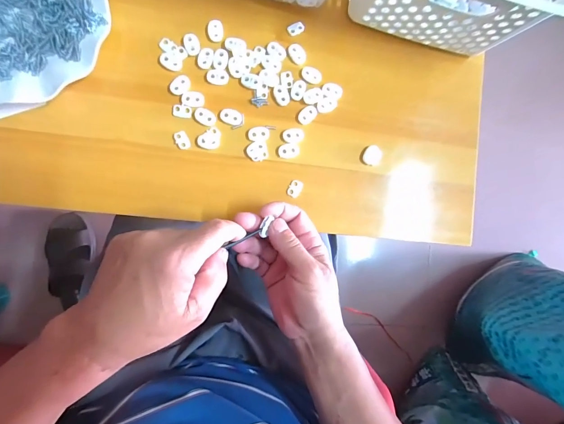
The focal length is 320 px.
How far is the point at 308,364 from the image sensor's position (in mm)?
307

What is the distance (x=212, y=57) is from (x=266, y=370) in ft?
1.229

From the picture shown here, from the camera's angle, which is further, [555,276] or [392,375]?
[392,375]

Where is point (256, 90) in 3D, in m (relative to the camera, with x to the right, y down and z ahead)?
(-0.029, -0.133, 0.350)

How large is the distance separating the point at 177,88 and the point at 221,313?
29.3 centimetres

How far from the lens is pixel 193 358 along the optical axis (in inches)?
15.25

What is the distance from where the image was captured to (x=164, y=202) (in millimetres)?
333

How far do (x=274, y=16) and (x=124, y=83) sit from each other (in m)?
0.182

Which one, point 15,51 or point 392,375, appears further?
point 392,375

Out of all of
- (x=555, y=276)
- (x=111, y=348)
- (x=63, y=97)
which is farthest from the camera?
(x=555, y=276)

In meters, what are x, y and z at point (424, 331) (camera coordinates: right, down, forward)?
(0.411, 0.346, 0.917)

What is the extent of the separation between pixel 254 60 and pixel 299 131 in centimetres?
9.1

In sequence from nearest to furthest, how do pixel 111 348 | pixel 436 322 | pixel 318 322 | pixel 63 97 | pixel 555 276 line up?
pixel 111 348, pixel 318 322, pixel 63 97, pixel 555 276, pixel 436 322

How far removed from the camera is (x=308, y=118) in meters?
0.357

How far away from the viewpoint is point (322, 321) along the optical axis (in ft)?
0.936

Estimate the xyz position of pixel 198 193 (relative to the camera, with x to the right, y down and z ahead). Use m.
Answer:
(-0.090, -0.020, 0.340)

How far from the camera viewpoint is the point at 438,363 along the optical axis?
851mm

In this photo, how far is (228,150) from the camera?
0.344 m

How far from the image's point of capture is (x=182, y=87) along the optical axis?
1.103 ft

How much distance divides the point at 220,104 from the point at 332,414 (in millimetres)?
336

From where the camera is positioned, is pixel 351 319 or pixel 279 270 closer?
pixel 279 270

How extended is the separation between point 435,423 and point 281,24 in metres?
0.838

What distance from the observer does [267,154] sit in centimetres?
35.0
